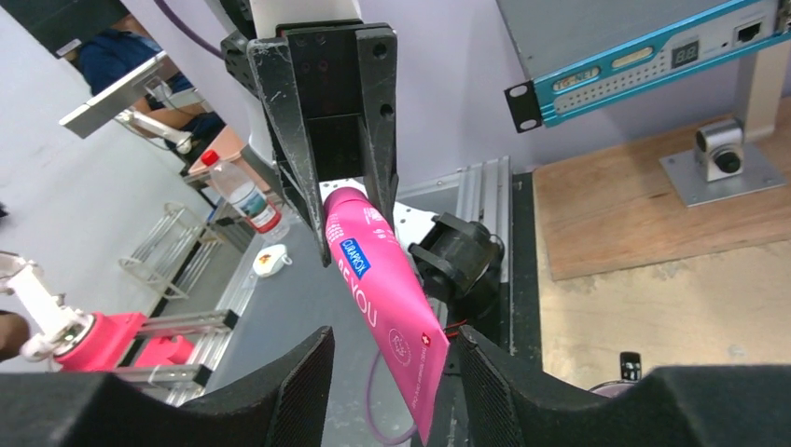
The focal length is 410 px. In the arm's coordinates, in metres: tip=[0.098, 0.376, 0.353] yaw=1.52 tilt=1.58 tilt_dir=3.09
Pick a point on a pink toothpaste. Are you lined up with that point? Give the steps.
Pink toothpaste: pixel (369, 255)
Spot straight below the gripper: (396, 328)
Error right in the picture: about -0.009 m
Error up in the picture: about 0.036 m
Picture right, in the arm's axes = (cos(yaw), sin(yaw)) = (cos(1.52), sin(1.52)) = (0.051, 0.999)
Picture up, in the arm's axes = (-sin(yaw), cos(yaw)) = (-0.999, 0.051)
Move = error right * picture right + error up * picture up = -0.009 * (0.051, 0.999) + 0.036 * (-0.999, 0.051) = (-0.036, -0.007) m
New position = tip + move = (0.098, 0.376) + (-0.036, -0.007) = (0.062, 0.369) m
Distance to move = sqrt((-0.036)^2 + (-0.007)^2) = 0.037 m
Lined up (within 0.02 m)? 0.037 >= 0.02, so no
